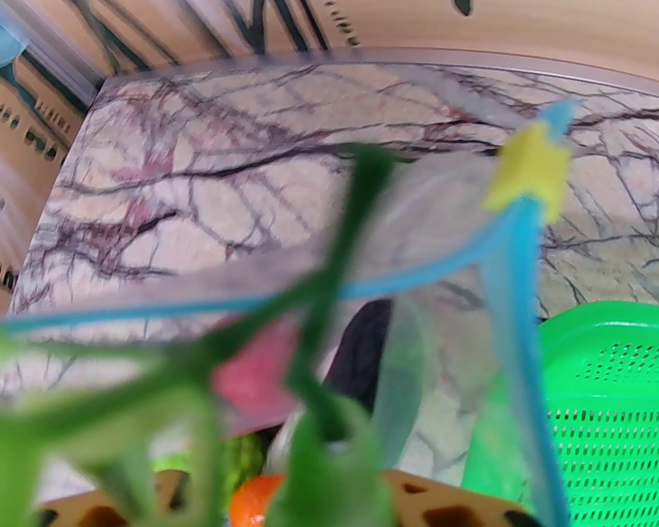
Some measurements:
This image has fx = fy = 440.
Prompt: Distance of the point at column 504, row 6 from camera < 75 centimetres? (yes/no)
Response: Yes.

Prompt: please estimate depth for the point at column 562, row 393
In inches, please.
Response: Approx. 9.3 inches.

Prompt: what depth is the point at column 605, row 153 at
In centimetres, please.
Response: Approx. 28.9 centimetres.

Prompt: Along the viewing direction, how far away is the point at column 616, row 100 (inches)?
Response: Approx. 11.8 inches.

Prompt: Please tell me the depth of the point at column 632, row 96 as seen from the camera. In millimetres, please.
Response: Approx. 296 millimetres.

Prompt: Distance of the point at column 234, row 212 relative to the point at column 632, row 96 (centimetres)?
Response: Approx. 38.7 centimetres.

